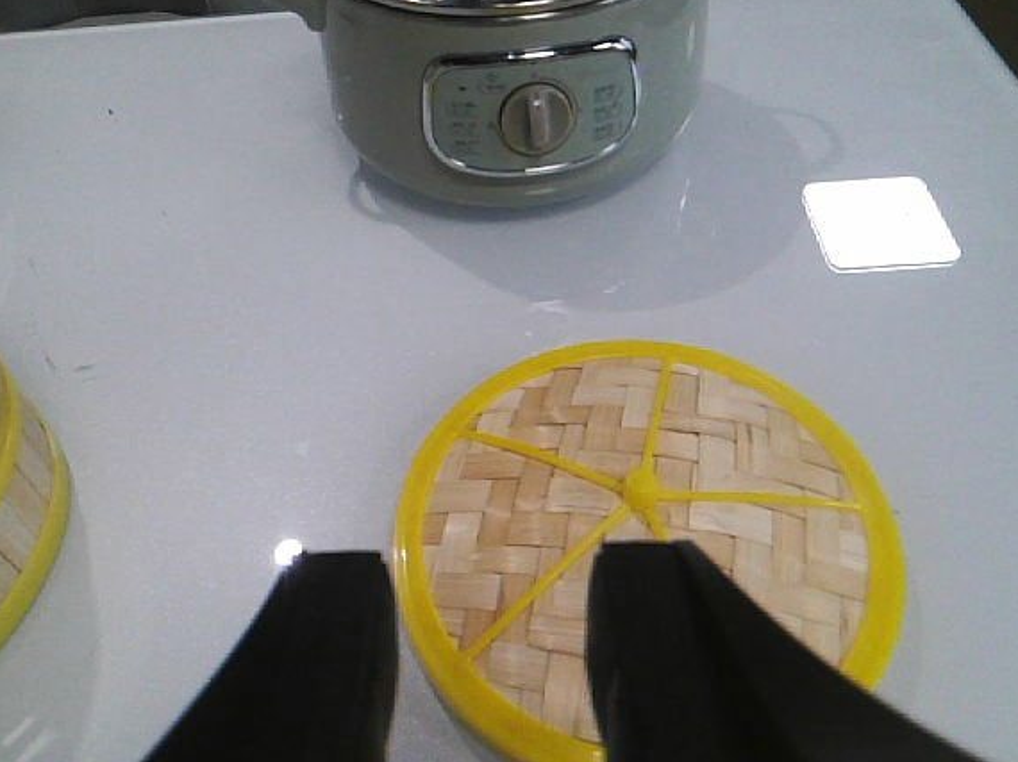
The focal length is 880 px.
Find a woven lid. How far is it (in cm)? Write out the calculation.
Location: (611, 441)
Endpoints: (414, 636), (861, 458)
Apparent span = sqrt((861 - 414)^2 + (636 - 458)^2) = 481 px
Physical span: about 21.8 cm
Depth = focal length * physical span / apparent span = 880 * 21.8 / 481 = 39.9 cm
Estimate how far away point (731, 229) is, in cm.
54.4
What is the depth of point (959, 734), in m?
0.35
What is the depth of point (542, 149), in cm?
49.4
